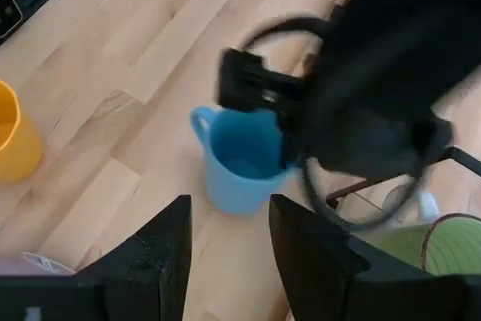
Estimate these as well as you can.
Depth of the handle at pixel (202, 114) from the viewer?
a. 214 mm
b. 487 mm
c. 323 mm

c

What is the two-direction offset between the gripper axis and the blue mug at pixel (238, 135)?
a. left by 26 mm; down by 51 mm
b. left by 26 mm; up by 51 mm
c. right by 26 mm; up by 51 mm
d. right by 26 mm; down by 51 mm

d

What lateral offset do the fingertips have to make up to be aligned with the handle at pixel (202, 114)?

Left by 12 mm.

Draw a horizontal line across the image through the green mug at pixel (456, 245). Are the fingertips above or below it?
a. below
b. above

b

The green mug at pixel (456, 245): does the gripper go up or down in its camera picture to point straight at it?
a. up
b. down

b

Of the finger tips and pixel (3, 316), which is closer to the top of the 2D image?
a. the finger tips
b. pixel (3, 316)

a

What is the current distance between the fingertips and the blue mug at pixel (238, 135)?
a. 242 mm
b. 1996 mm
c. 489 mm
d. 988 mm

a

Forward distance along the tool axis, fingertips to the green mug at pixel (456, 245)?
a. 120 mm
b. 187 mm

a

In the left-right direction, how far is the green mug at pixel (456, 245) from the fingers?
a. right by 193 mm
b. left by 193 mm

a

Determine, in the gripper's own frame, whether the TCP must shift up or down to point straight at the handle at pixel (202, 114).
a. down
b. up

a

